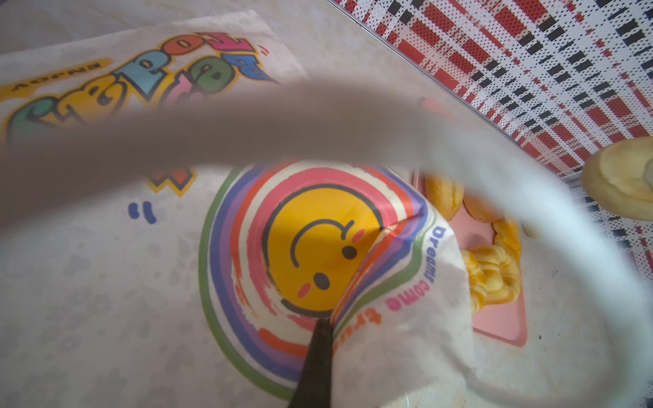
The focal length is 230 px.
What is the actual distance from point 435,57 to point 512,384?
60.5 cm

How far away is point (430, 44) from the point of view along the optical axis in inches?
19.97

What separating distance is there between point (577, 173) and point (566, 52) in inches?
16.79

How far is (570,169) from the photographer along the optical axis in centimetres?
70.6

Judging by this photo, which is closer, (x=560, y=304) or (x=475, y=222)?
(x=475, y=222)

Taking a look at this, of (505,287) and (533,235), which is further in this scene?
(533,235)

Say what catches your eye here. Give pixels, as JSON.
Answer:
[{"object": "paper bag", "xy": [105, 283]}]

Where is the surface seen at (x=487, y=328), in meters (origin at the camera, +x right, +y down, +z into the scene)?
(0.248, 0.188, 0.363)

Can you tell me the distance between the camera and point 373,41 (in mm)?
451

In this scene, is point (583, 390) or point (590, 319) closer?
point (583, 390)

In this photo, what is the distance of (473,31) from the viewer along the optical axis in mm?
469

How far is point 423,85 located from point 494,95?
0.241 meters

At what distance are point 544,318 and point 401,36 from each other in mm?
615

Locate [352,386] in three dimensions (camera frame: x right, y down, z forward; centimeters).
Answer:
(0.6, 4.8, 6.4)

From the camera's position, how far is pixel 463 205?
42.4cm

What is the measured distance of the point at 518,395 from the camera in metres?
0.357

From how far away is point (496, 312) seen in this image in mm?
383

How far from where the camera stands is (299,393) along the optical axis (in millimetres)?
62
